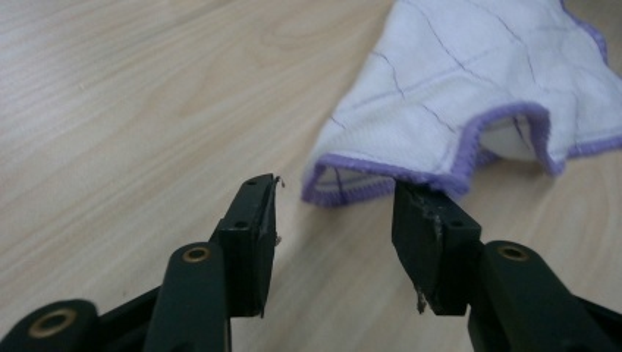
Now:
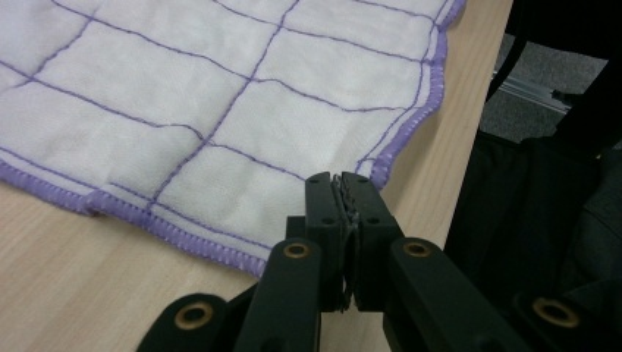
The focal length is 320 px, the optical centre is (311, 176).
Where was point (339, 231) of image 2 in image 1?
on the gripper
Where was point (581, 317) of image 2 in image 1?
on the gripper
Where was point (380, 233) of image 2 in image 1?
on the gripper
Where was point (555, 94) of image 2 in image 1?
out of view
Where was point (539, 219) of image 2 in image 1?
out of view
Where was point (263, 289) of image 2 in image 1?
on the gripper
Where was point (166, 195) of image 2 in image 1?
hidden
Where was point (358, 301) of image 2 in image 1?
on the gripper
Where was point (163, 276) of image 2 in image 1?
hidden
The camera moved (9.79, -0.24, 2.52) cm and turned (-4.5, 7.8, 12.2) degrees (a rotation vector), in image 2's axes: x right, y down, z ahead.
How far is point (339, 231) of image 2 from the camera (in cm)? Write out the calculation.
Same point in image 1: it moves with the camera, so can't triangulate
Estimated depth ≈ 7.5 cm
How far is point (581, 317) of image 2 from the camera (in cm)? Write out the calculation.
Same point in image 1: it moves with the camera, so can't triangulate
Estimated depth ≈ 5.2 cm
